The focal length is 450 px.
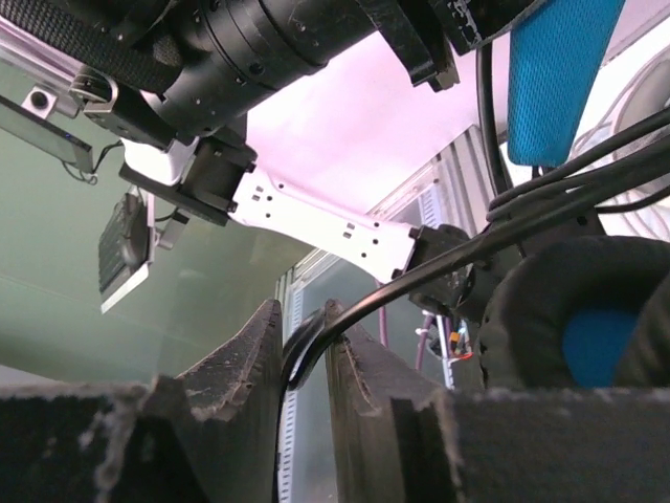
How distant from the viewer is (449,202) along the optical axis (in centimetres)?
69.6

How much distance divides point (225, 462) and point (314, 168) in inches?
29.75

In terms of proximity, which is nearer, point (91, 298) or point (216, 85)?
point (216, 85)

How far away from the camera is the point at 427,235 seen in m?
0.463

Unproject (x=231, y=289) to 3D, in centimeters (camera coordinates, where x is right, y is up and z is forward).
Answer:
(-37.2, -13.6, 159.4)

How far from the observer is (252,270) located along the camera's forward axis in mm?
1549

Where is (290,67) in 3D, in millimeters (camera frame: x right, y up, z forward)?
(-19, 76, 184)

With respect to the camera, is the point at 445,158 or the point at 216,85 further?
the point at 445,158

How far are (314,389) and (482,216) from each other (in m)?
0.405

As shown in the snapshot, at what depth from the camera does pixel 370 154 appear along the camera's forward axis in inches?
30.31

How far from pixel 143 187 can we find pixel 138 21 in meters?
0.313

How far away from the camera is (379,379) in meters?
0.080

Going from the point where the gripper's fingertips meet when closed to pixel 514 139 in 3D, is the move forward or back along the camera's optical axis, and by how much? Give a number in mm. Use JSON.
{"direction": "forward", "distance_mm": 49}

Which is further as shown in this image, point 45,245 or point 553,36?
point 45,245

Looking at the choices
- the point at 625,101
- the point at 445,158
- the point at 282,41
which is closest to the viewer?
the point at 282,41

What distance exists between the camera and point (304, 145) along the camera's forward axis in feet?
2.455

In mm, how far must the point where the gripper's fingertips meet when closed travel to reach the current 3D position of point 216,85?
103

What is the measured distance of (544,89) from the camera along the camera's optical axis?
18.7cm

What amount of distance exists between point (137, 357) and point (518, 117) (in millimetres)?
1814

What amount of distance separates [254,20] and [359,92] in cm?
53.9

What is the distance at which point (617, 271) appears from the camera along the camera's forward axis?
0.156 metres

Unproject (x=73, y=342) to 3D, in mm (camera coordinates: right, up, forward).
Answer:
(-993, -344, 1638)

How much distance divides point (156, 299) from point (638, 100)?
1482mm

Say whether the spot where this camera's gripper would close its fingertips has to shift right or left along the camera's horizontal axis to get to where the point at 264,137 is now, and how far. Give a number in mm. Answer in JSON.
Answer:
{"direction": "left", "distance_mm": 106}

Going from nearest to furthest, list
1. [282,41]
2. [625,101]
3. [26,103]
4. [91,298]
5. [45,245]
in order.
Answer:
[282,41], [625,101], [26,103], [45,245], [91,298]

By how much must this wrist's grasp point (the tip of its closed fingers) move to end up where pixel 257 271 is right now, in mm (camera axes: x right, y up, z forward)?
(-263, -53, 1406)

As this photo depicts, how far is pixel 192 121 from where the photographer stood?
0.662 ft
